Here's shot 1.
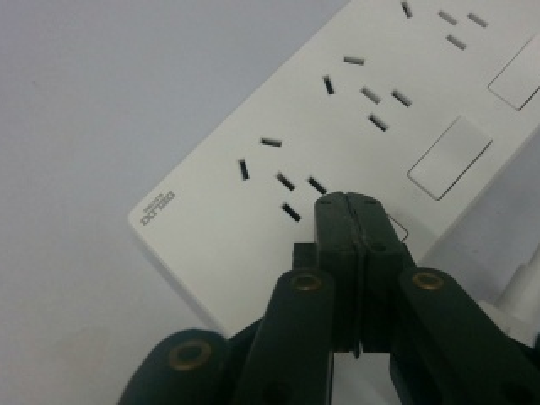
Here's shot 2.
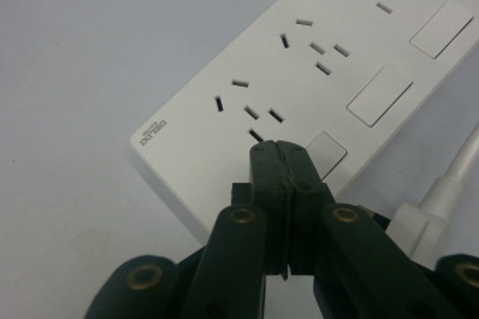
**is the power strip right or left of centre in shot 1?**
right

